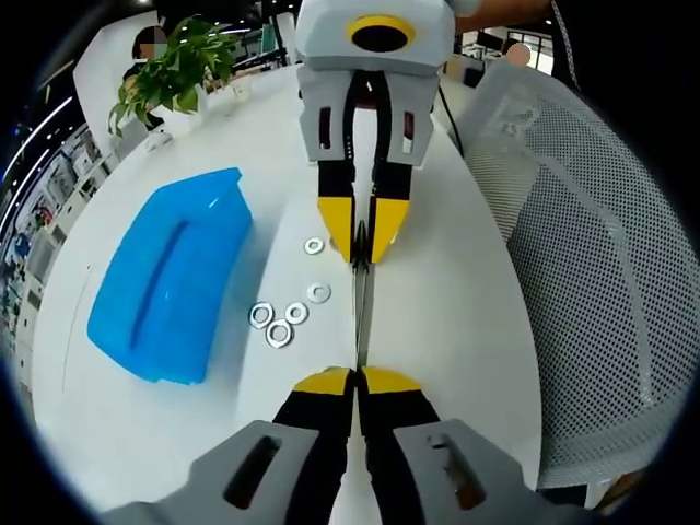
| pixel 462,267 depth from viewpoint | 15.7 centimetres. |
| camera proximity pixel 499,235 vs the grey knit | Grey knit not visible. |
